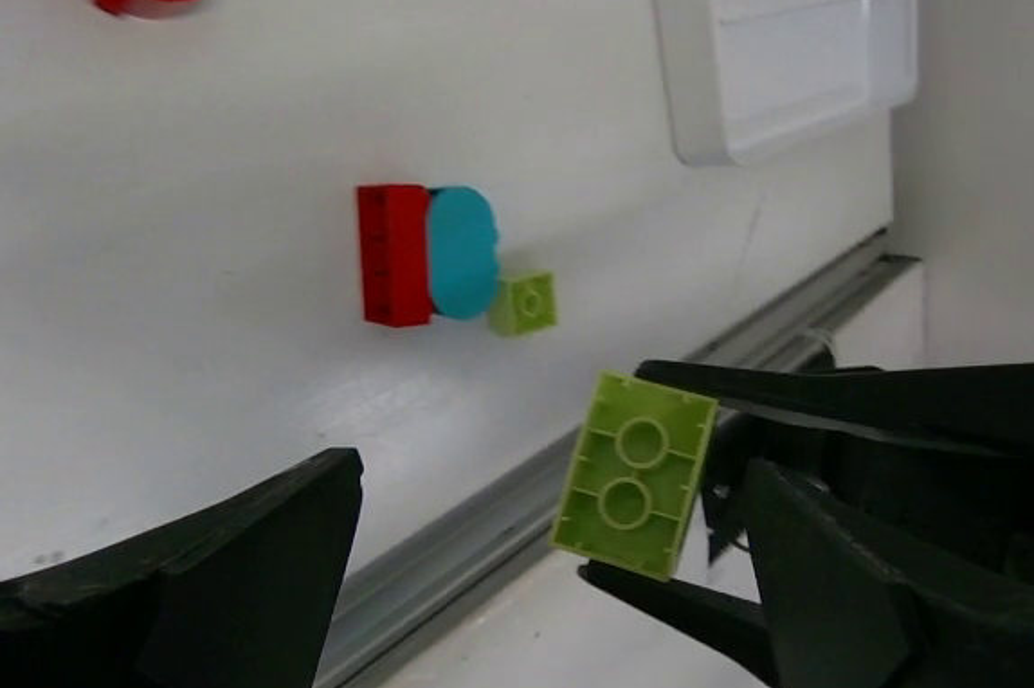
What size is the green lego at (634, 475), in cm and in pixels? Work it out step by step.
Physical size ≈ 4.6 cm
Edges: (611, 563), (659, 386)
Size in the image = √((659 - 611)² + (563 - 386)²) = 183 px
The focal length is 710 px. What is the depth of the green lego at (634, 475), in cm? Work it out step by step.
Depth = focal length × physical size / size in the image = 710 × 4.6 / 183 = 17.8 cm
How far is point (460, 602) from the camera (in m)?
0.422
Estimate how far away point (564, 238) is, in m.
0.418
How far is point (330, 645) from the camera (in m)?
0.371
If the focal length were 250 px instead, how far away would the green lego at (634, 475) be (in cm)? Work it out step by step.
Depth = focal length × physical size / size in the image = 250 × 4.6 / 183 = 6.3 cm
